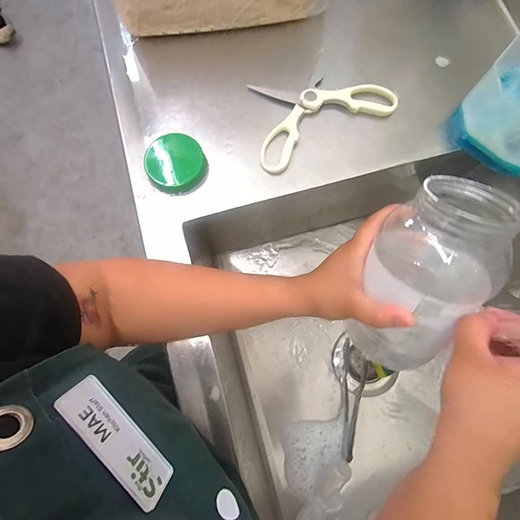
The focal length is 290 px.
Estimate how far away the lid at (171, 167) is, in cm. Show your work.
Edge pixels: (143, 162), (207, 163)
True size parallel to the image plane: about 7.9 cm
Size in pixels = sqrt((207 - 143)^2 + (163 - 162)^2) = 64 px
Depth = focal length * true size / size in pixels = 290 * 7.9 / 64 = 35.8 cm
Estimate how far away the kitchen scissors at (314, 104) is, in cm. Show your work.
Edge pixels: (261, 168), (397, 96)
True size parallel to the image plane: about 19.6 cm
Size in pixels = sqrt((397 - 261)^2 + (168 - 96)^2) = 154 px
Depth = focal length * true size / size in pixels = 290 * 19.6 / 154 = 36.9 cm
